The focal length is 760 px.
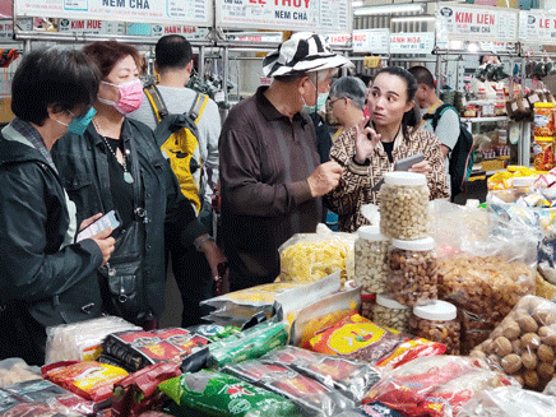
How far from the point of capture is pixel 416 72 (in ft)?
20.4

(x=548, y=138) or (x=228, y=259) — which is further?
(x=548, y=138)

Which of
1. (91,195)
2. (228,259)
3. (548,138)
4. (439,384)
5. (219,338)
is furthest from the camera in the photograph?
(548,138)

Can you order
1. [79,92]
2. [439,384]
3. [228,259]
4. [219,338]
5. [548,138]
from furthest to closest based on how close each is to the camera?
[548,138] → [228,259] → [79,92] → [219,338] → [439,384]

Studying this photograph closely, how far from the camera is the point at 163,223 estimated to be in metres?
3.17

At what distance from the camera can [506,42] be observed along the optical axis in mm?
8404

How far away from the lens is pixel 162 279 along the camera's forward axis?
3067mm

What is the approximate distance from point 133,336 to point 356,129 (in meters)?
1.69

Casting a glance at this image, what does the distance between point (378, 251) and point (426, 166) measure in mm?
1239

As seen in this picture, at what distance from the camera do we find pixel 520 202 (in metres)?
2.59

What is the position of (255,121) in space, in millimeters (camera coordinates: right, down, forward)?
(-92, -360, 3148)

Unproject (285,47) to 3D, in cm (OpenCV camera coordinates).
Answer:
(3, -66, 311)

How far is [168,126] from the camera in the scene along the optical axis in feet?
13.1

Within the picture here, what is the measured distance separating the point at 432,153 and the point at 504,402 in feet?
7.46

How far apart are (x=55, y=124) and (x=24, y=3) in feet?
7.76

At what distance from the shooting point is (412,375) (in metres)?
1.58

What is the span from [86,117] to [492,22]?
255 inches

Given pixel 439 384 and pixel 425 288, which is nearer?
pixel 439 384

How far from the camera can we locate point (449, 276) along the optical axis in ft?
6.61

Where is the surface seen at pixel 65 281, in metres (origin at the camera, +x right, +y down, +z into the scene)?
(-0.63, 0.22, 2.28)

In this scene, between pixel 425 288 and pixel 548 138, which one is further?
pixel 548 138

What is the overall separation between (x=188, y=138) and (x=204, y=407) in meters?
2.74

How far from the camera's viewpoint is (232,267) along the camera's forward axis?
332 cm
